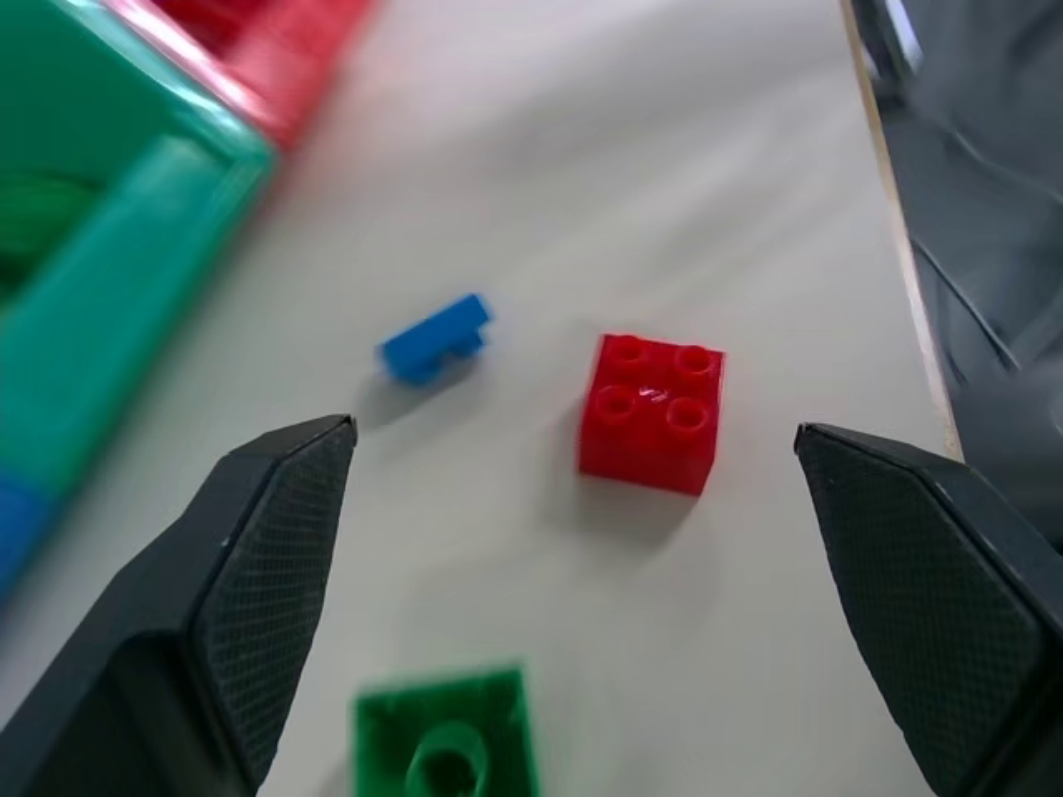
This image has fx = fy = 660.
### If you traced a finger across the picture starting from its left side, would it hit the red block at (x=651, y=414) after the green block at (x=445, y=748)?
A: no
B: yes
B

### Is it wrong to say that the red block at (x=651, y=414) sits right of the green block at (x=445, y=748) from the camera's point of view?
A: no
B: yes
A

